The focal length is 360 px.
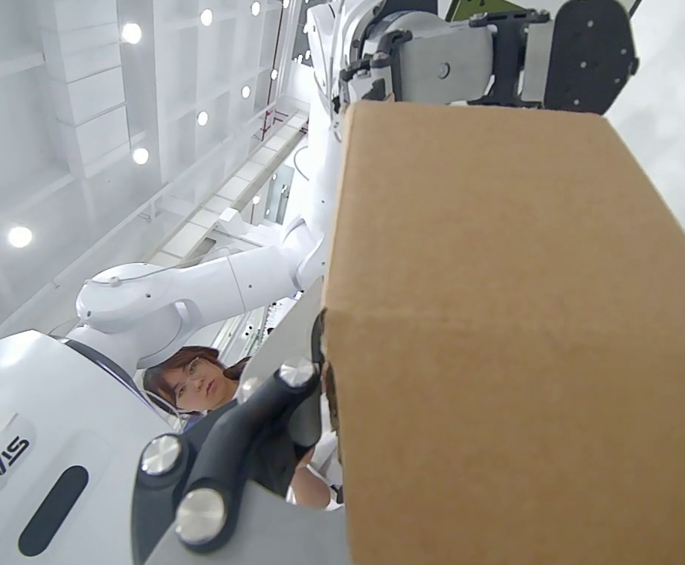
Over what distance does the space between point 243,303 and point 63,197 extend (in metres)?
4.923

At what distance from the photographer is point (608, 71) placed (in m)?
0.155

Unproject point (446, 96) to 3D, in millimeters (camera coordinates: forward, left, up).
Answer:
(201, -62, 112)

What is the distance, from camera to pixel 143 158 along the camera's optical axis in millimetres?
4834

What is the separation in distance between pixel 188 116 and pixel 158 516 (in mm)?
6208

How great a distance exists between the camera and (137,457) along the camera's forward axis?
340mm

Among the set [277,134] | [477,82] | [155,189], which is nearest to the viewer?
[477,82]

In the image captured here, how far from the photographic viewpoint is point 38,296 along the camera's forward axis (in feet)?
13.347

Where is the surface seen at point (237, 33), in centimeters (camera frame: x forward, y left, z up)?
(521.0, 163.4, 387.2)

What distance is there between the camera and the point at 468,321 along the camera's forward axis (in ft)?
0.199

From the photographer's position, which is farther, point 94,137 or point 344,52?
point 94,137

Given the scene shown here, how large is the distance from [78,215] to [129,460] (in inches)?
203.80

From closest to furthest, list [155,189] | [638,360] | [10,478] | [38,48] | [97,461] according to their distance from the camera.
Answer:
1. [638,360]
2. [10,478]
3. [97,461]
4. [38,48]
5. [155,189]

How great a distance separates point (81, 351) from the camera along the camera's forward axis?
392 millimetres

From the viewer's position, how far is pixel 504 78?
7.52 inches

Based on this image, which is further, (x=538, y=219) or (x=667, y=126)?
(x=667, y=126)

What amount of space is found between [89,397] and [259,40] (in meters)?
6.743

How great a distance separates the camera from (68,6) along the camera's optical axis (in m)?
3.305

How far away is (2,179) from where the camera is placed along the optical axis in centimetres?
355.4

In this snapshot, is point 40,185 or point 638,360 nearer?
point 638,360

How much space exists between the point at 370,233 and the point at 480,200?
0.028 metres

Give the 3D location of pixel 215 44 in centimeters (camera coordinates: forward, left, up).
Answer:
(496.9, 188.1, 351.6)
